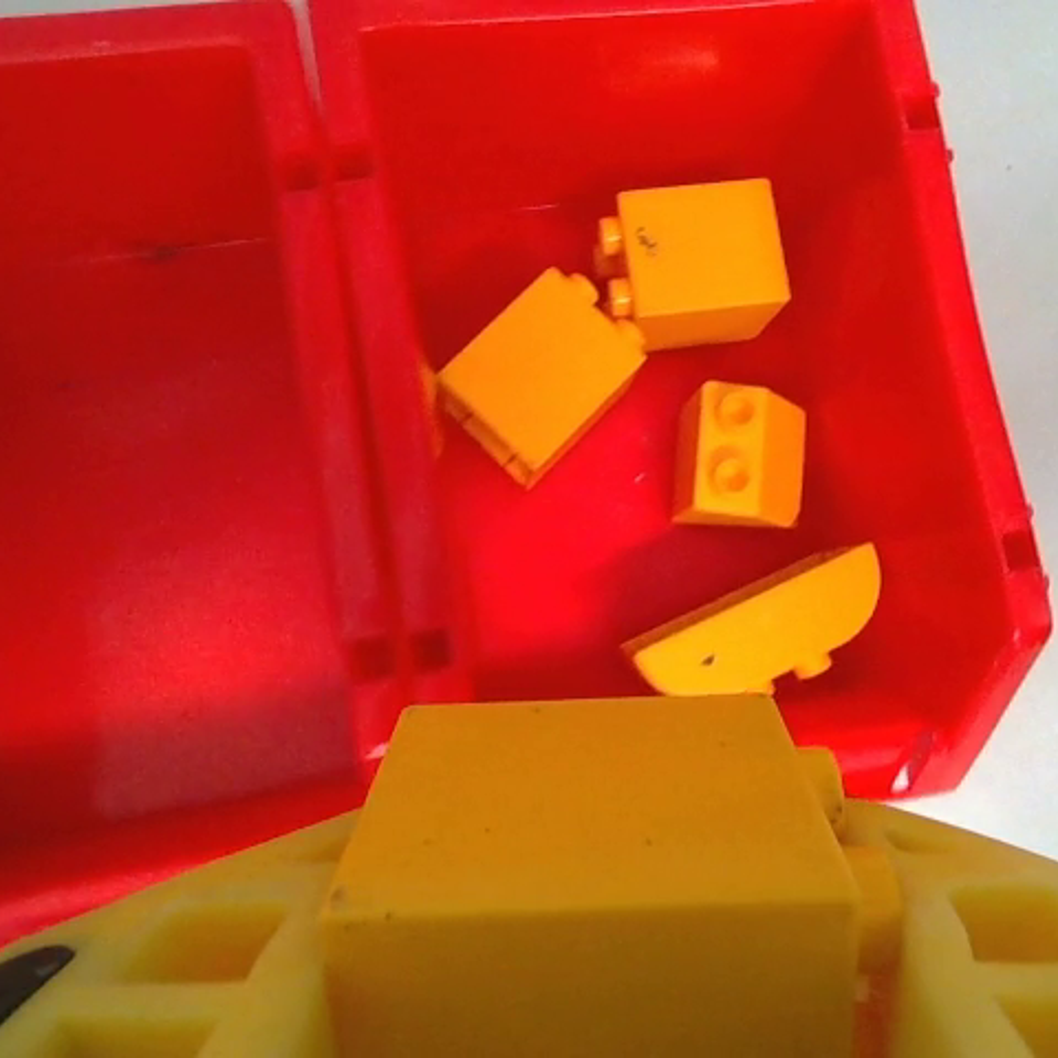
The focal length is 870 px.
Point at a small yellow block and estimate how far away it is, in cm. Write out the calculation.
Pixel: (743, 435)
Opposite edges: (737, 524), (745, 387)
Span in the image = √((745 − 737)² + (524 − 387)²) = 137 px
True span ≈ 3.3 cm
Depth = focal length × true span / span in the image = 870 × 3.3 / 137 = 21.0 cm
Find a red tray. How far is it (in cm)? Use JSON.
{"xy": [195, 552], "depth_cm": 21.9}
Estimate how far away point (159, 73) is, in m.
0.16
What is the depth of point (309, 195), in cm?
15.5
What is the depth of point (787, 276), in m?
0.21
